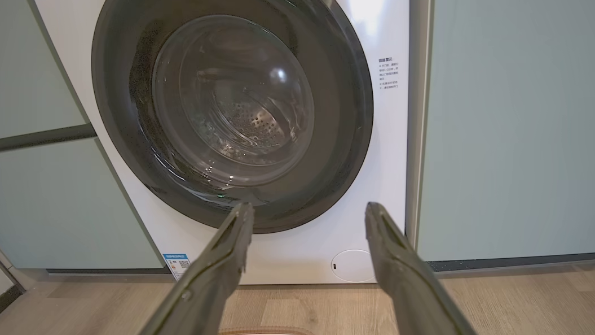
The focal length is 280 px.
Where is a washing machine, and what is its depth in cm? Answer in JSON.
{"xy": [236, 59], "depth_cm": 47.8}
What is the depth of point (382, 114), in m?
0.48
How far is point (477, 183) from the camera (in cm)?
54.2
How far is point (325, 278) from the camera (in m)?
0.68
